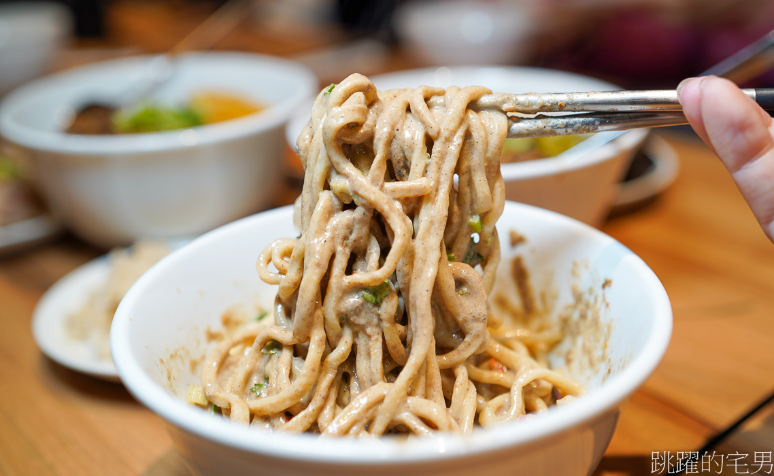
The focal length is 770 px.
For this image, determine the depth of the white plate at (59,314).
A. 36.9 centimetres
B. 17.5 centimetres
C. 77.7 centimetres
A. 36.9 centimetres
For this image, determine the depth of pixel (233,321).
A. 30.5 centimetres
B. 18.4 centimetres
A. 30.5 centimetres
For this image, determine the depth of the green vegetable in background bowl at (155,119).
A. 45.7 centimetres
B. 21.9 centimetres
A. 45.7 centimetres
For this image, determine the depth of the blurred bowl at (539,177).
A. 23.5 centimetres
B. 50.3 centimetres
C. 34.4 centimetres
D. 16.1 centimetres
C. 34.4 centimetres
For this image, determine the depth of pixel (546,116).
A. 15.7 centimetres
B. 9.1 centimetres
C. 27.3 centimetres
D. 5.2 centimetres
C. 27.3 centimetres
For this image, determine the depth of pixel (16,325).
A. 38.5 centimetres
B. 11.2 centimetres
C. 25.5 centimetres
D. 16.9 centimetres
A. 38.5 centimetres
